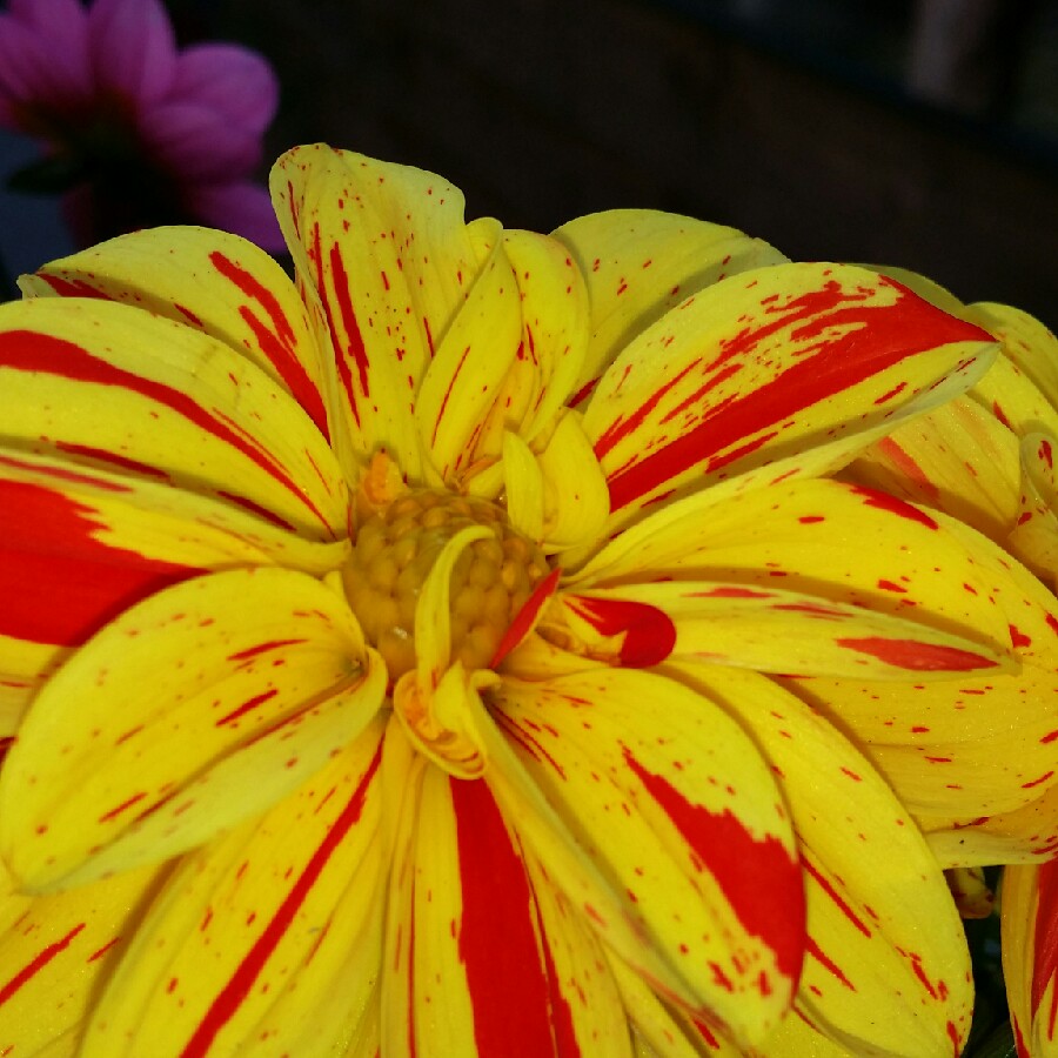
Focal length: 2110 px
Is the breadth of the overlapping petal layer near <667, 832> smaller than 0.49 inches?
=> nope
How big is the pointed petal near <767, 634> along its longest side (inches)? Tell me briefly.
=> About 1.8 inches.
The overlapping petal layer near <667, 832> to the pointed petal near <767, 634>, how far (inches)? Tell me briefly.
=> Around 0.9 inches, point to point.
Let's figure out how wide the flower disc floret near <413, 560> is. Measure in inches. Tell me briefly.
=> Close to 0.7 inches.
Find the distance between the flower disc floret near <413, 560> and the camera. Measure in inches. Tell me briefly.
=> It's roughly 8.9 inches from the lens.
